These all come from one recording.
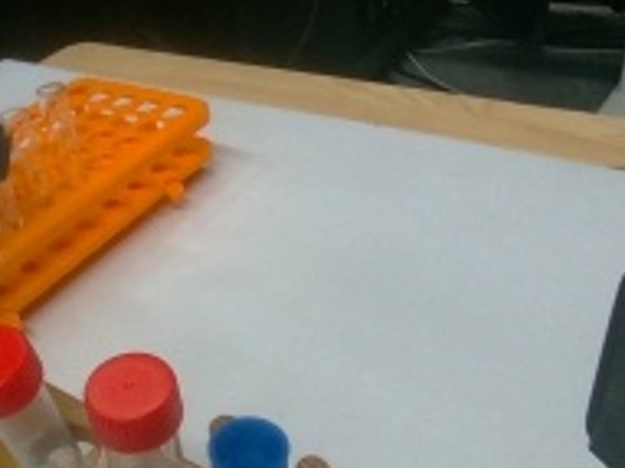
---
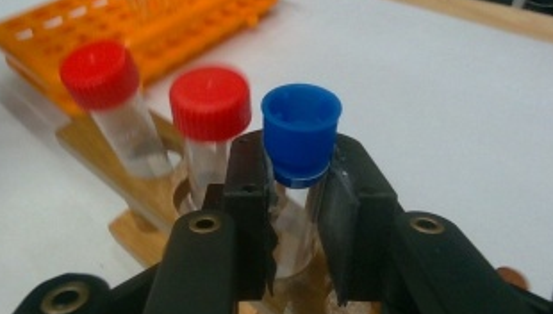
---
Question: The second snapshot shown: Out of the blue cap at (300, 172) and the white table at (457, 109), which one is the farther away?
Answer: the white table

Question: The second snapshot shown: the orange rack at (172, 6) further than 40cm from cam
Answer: no

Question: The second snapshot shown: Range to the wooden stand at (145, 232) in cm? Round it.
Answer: 20cm

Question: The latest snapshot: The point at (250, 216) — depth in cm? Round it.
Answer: 8cm

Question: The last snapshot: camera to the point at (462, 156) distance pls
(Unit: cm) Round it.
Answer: 26cm

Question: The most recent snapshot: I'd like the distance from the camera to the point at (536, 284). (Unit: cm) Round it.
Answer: 20cm

